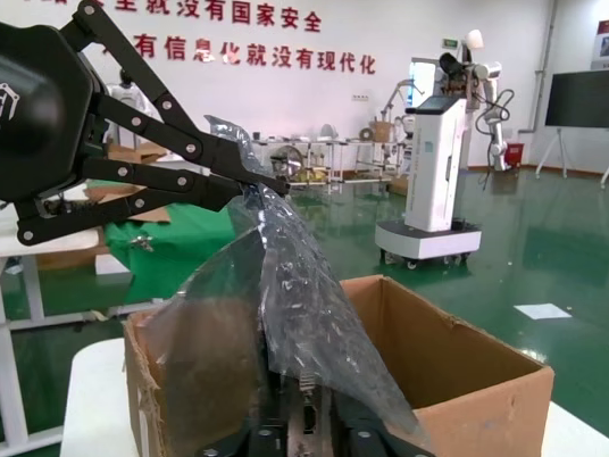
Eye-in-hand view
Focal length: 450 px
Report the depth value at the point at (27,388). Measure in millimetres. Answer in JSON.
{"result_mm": 1725}
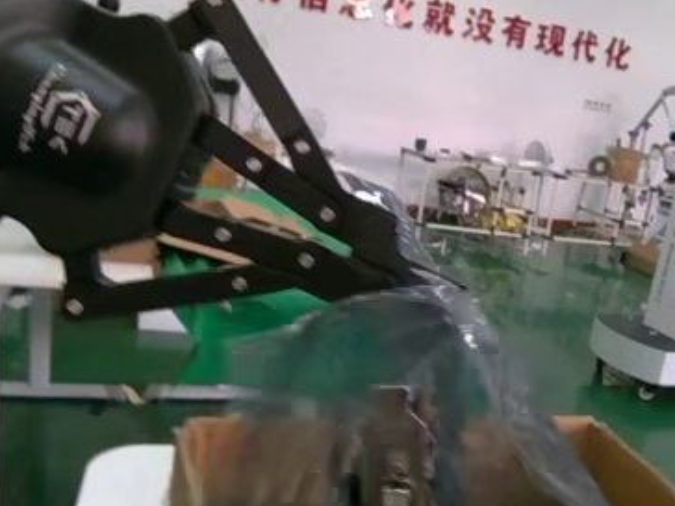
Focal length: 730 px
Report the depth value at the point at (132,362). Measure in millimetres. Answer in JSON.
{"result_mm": 2809}
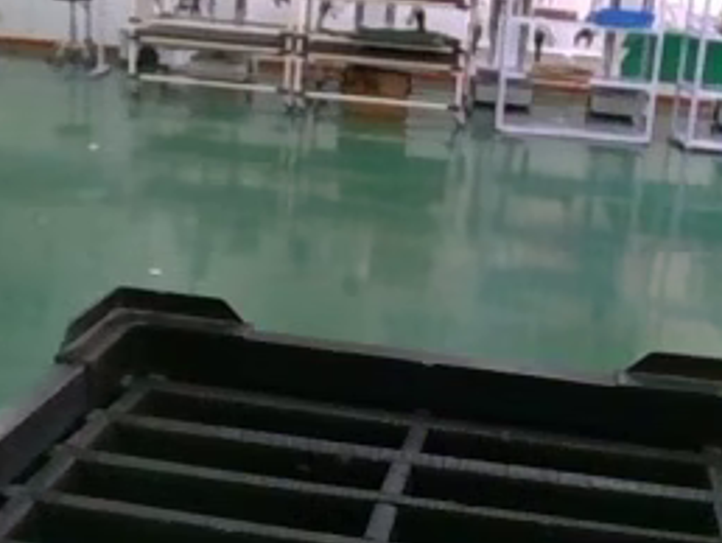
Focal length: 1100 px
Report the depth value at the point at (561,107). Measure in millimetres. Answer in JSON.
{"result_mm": 6189}
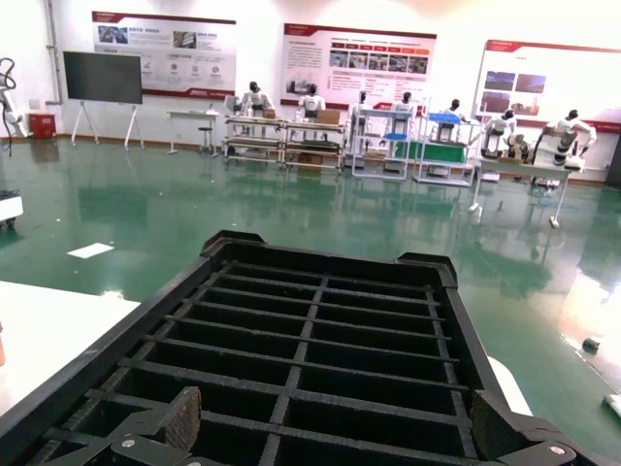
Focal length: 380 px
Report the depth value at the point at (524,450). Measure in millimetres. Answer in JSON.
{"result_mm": 98}
